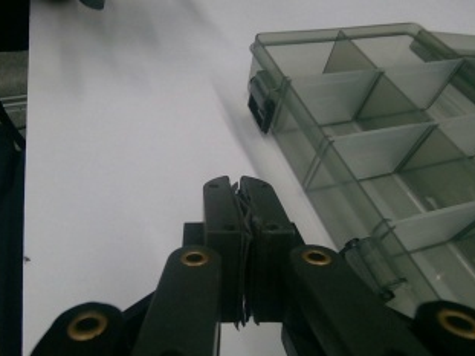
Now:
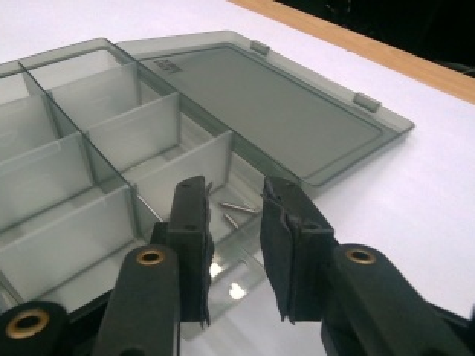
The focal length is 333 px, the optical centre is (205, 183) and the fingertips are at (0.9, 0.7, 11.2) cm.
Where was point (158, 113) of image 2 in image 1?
out of view
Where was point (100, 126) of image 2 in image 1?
[448, 121]
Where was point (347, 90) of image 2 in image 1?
out of view
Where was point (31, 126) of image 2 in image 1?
[350, 96]
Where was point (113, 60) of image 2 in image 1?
[412, 48]
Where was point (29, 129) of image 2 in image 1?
[348, 98]
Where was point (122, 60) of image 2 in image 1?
[438, 52]
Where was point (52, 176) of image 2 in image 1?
[384, 155]
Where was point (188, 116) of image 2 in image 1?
out of view
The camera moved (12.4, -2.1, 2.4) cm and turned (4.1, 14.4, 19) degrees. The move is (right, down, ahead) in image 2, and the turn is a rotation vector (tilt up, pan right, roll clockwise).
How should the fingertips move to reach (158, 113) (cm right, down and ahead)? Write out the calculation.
In image 1: out of view, so can't triangulate
Depth by eye ~ 20.3 cm
Right of the camera = (x - centre x) * depth / focal length = (158 - 205) * 20.3 / 333 = -2.9 cm
Down from the camera = (y - centre y) * depth / focal length = (113 - 183) * 20.3 / 333 = -4.3 cm
Offset = (right, down, depth) - fingertips = (-2.9, -4.3, 20.3) - (0.9, 0.7, 11.2) = (-3.8, -5.0, 9.1) cm
Between the fingers? no
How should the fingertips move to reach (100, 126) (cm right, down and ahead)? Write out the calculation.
In image 1: (448, 121)
Lens distortion: small
Without the rotation = (448, 121) rotated by (-4.1, -14.4, -19) degrees = (312, 99)
Shift in x = 312 - 100 = 212 px
Pixels from centre = 312 - 205 = 107 px
Depth = (focal length * move right - pixels from centre * move ahead) / shift = (333 * 12.4 - 107 * 2.4) / 212 = (4129.2 - 256.8) / 212 = 3872.4 / 212 = 18.3 cm
Right of the camera = (x - centre x) * depth / focal length = (100 - 205) * 18.3 / 333 = -5.8 cm
Down from the camera = (y - centre y) * depth / focal length = (126 - 183) * 18.3 / 333 = -3.1 cm
Offset = (right, down, depth) - fingertips = (-5.8, -3.1, 18.3) - (0.9, 0.7, 11.2) = (-6.7, -3.8, 7.1) cm
Between the fingers? no
